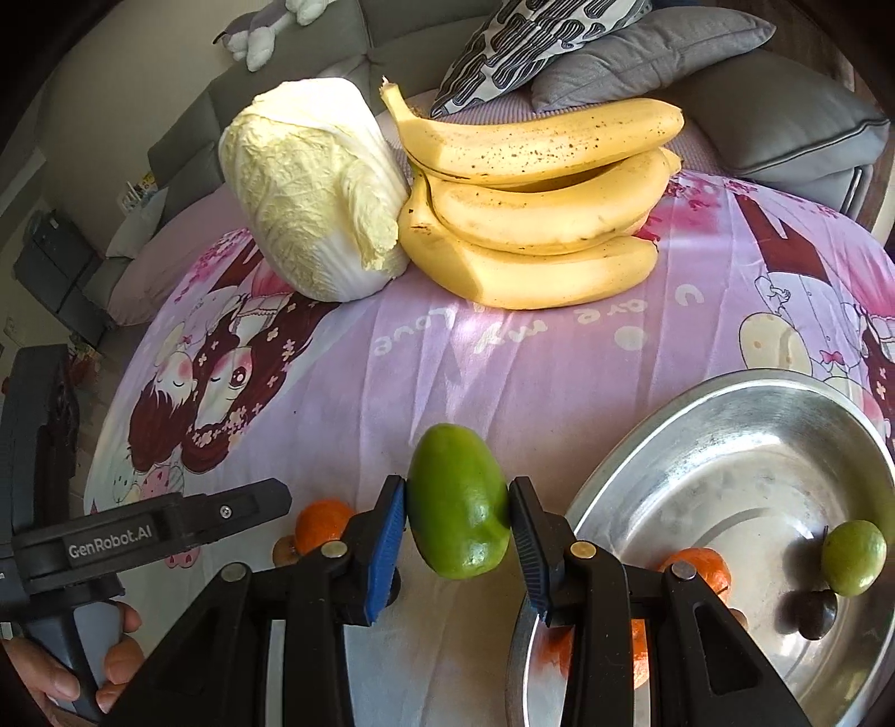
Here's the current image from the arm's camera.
From which side of the photo should a sideways-moving cover start so that the orange fruit at (321, 523) stays visible longer than the green mango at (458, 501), left or right?
Answer: Right.
After a horizontal flip of the picture, which one should I tell a viewer is the rightmost, the orange fruit at (321, 523) or the green mango?
Answer: The orange fruit.
Starting from the centre of the picture, which direction leads away from the cartoon-print cloth at (250, 379), left or right?
Answer: Right.
